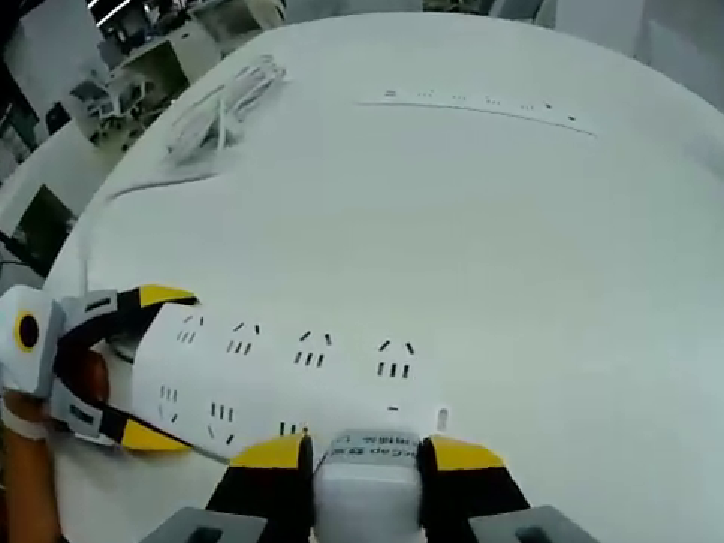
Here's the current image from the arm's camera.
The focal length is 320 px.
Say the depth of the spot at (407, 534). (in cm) 7.7 cm from the camera.
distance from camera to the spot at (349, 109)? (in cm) I'd estimate 34.2 cm.
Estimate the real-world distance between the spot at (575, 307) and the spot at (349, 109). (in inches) They're about 12.3 in apart.
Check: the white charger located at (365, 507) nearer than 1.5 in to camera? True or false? false
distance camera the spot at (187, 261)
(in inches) Its depth is about 10.0 in.
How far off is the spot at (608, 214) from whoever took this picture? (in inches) Close to 8.6 in.
